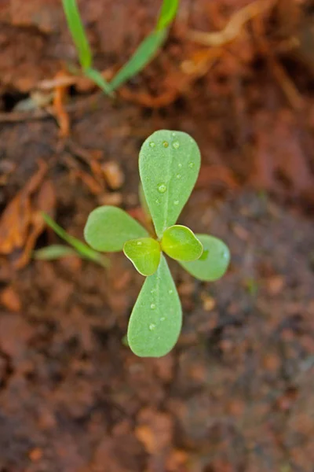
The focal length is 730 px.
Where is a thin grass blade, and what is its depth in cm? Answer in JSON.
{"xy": [75, 242], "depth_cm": 11.8}
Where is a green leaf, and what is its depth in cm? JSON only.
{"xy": [168, 175], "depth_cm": 9.3}
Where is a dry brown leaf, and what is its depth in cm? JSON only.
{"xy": [38, 220], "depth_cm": 12.3}
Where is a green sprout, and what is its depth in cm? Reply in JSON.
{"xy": [167, 240], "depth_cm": 9.4}
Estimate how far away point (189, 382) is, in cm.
12.4
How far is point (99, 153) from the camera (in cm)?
12.7
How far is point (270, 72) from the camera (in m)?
0.151
